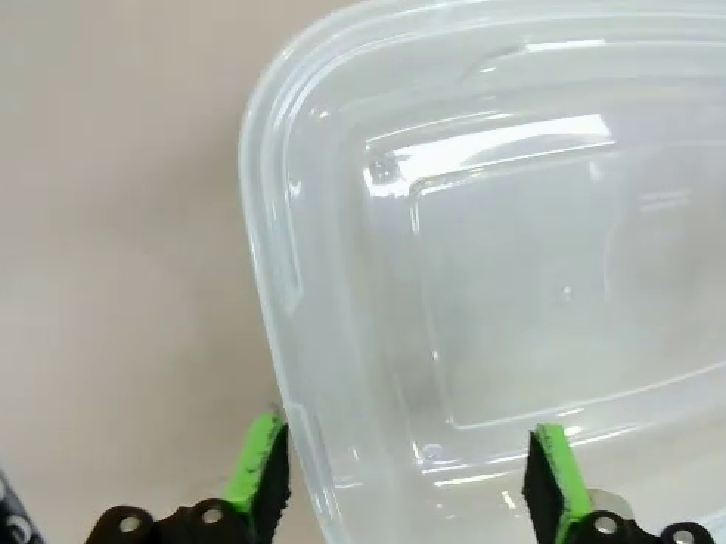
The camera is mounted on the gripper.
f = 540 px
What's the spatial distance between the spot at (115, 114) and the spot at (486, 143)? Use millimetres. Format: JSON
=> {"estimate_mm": 132}
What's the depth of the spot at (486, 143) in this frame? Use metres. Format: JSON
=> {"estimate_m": 0.189}
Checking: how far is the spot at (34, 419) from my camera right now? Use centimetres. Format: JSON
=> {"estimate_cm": 18.1}
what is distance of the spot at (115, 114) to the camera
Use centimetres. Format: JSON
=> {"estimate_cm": 16.8}
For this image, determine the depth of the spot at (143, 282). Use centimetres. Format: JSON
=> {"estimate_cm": 18.1}
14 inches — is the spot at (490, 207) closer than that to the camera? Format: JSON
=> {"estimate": true}
